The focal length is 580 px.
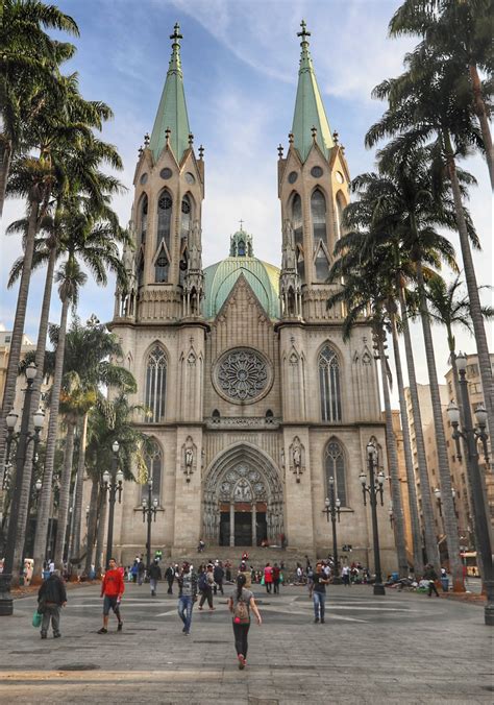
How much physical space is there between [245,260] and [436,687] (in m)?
49.5

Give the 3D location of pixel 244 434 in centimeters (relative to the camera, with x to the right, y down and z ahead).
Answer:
(-19, 593, 4238)

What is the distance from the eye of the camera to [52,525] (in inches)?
2320

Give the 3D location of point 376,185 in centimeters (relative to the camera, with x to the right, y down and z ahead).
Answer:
(606, -782, 2730)

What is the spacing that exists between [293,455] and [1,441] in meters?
24.5

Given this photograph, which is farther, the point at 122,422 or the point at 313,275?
the point at 313,275

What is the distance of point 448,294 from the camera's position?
26703 mm

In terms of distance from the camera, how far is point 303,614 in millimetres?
16297

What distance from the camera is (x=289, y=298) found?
147 feet

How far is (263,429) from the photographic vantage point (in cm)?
4228

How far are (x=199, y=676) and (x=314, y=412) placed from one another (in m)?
35.4

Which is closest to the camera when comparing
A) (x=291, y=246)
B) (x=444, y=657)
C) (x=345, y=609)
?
(x=444, y=657)

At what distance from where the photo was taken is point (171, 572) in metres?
24.2

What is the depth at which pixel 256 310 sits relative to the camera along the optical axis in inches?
1858

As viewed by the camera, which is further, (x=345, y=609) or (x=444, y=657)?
(x=345, y=609)

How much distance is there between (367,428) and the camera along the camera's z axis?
136ft

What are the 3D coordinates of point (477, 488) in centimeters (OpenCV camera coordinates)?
(568, 335, 1438)

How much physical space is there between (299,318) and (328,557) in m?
17.0

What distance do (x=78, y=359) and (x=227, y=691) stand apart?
25.8 meters

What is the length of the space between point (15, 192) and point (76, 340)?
9.52 metres

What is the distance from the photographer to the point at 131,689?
22.1 ft

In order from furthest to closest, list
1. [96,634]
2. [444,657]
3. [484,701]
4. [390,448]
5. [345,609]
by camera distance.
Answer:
[390,448] → [345,609] → [96,634] → [444,657] → [484,701]

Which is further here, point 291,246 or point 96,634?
point 291,246
